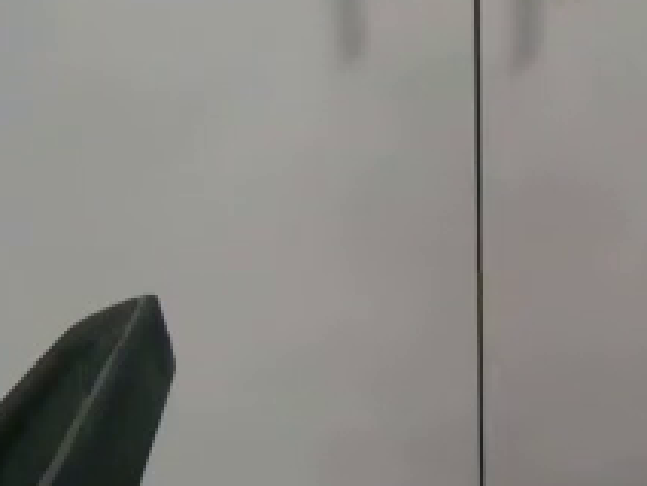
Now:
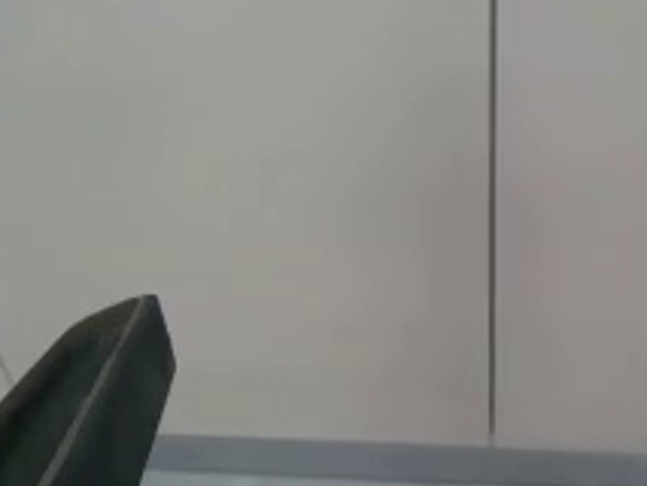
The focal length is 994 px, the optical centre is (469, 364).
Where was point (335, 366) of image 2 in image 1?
[305, 480]
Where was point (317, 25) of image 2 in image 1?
[268, 125]
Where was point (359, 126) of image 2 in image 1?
[323, 234]
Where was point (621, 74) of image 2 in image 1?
[629, 179]
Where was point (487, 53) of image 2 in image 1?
[471, 155]
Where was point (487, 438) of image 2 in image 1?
out of view
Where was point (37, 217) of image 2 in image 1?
out of view
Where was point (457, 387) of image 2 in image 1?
out of view
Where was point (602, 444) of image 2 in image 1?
out of view
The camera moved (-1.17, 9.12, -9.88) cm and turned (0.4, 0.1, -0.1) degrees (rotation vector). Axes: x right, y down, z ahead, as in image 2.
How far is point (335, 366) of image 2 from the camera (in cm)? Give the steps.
Same point in image 1: (305, 480)
Lens distortion: small
Corrected for the turn = (305, 480) rotated by (-0.4, -0.1, 0.1) degrees = (303, 487)
Shift in y = 487 − 366 = 121 px
Pixels from centre = 487 − 364 = 123 px
Depth = (focal length × move down − pixels from centre × move ahead) / shift = (994 × 9.12 − 123 × (-9.88)) / 121 = (9065.28 − (-1215.24)) / 121 = 10280.52 / 121 = 85.0 cm
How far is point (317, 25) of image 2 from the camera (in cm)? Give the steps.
Same point in image 1: (268, 125)
Lens distortion: small
Corrected for the turn = (268, 125) rotated by (-0.4, -0.1, 0.1) degrees = (267, 132)
Shift in y = 132 − 25 = 107 px
Pixels from centre = 132 − 364 = -232 px
Depth = (focal length × move down − pixels from centre × move ahead) / shift = (994 × 9.12 − (-232) × (-9.88)) / 107 = (9065.28 − 2292.16) / 107 = 6773.12 / 107 = 63.3 cm
